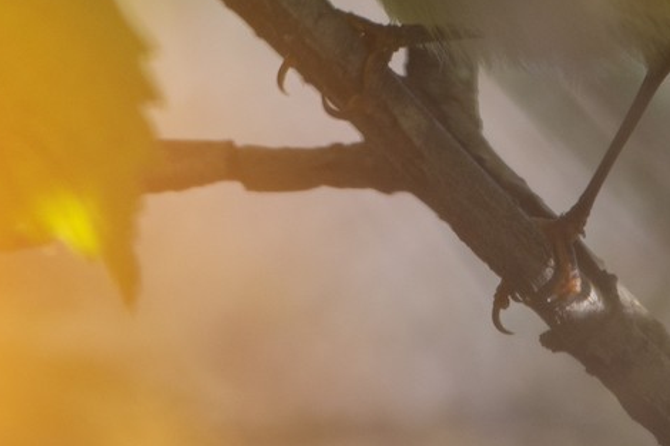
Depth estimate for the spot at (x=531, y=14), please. The spot at (x=531, y=14) sits 0.236 meters from the camera.
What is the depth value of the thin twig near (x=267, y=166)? The z-distance from the camera to the thin twig near (x=267, y=166) is 0.192 meters.
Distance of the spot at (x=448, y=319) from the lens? Looking through the camera, the spot at (x=448, y=319) is about 0.273 meters away.
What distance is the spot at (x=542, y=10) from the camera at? The z-distance from the camera to the spot at (x=542, y=10) is 0.236 meters.
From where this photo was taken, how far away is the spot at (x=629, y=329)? The distance from the camera to the spot at (x=629, y=329) is 0.198 meters.
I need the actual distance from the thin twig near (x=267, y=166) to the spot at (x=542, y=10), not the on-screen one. The thin twig near (x=267, y=166) and the spot at (x=542, y=10) are 0.051 meters apart.
